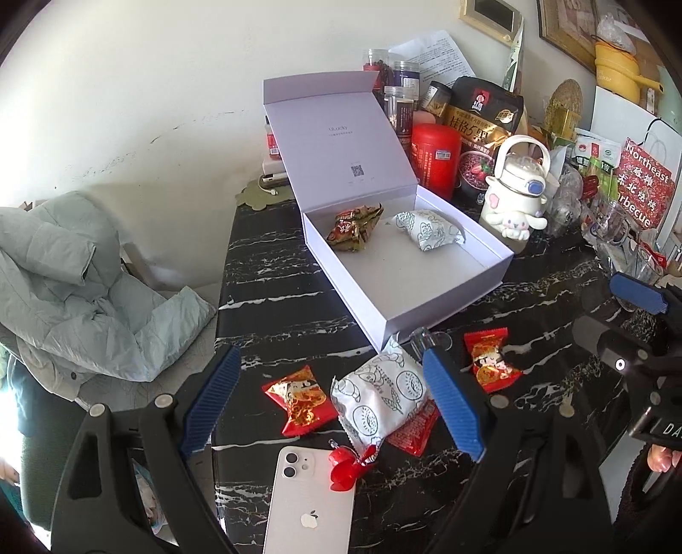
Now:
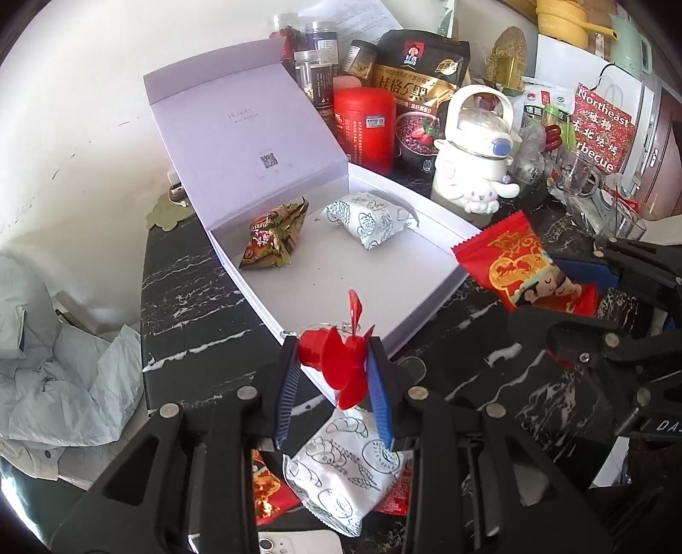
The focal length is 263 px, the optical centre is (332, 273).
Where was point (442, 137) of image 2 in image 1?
[492, 174]
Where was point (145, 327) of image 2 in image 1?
[228, 277]
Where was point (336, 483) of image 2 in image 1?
[372, 400]
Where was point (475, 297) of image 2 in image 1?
[499, 303]
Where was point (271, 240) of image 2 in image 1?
[352, 229]
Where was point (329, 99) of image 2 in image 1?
[408, 130]
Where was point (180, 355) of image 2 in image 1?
[259, 300]
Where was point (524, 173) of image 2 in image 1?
[560, 215]
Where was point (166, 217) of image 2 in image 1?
[256, 199]
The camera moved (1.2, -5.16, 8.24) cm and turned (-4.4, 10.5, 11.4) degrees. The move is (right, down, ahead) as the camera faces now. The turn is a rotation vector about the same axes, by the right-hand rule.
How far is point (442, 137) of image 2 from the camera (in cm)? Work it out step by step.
Match in image 1: (492, 174)
Lens distortion: too large to triangulate
Estimated depth ≈ 37.5 cm
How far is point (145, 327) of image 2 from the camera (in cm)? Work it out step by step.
Match in image 1: (228, 277)
Lens distortion: too large to triangulate
Estimated depth ≈ 26.1 cm
